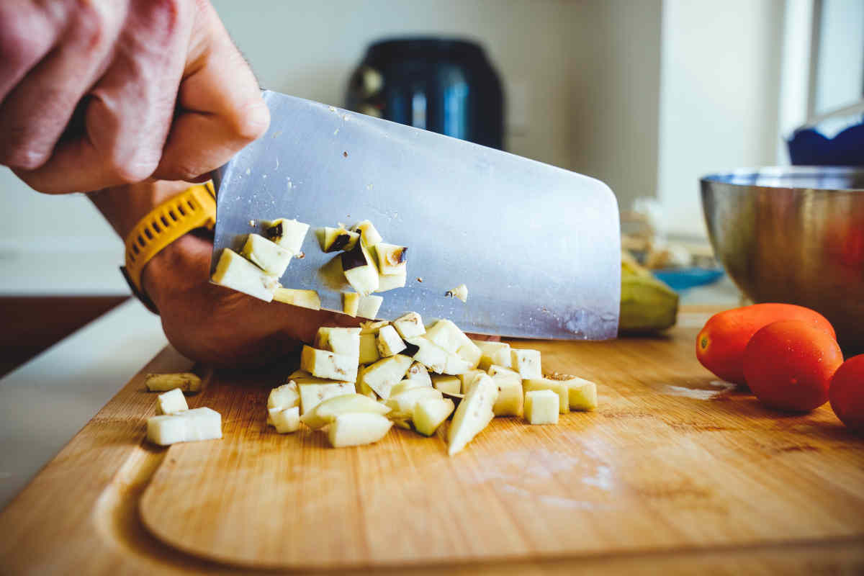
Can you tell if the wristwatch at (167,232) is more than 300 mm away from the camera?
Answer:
yes
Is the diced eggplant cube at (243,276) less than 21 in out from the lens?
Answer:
yes
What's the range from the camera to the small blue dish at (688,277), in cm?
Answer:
approx. 70.5 cm
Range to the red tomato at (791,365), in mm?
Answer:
approx. 409 mm
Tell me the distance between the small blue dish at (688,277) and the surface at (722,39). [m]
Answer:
approx. 0.342 m
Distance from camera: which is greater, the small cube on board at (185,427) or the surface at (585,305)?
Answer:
the surface at (585,305)
